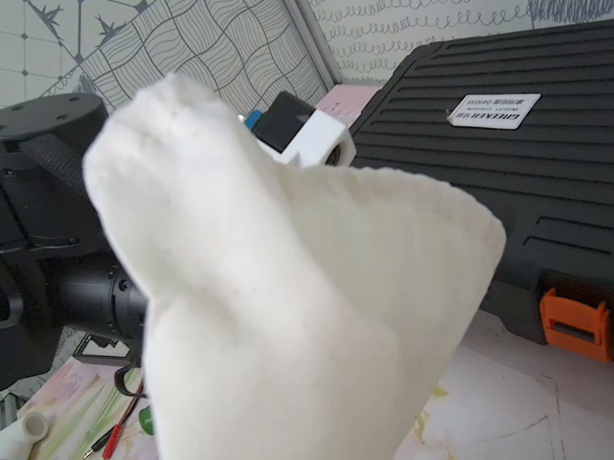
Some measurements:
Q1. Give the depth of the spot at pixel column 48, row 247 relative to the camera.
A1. 21.3cm

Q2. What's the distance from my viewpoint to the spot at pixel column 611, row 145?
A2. 29.9cm

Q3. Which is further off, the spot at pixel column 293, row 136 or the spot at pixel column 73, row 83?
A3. The spot at pixel column 73, row 83

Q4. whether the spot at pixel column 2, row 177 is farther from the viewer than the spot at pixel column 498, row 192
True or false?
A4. False

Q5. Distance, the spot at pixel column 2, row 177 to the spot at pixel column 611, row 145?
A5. 35.7cm

